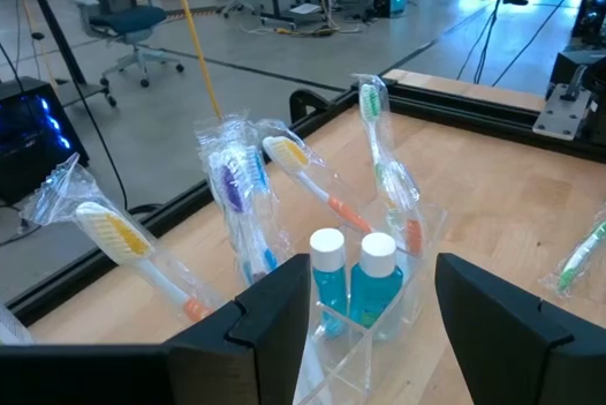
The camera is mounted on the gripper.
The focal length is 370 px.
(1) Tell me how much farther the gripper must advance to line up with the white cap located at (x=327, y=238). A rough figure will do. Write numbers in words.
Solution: twelve centimetres
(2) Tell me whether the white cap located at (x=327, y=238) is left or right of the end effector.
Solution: left
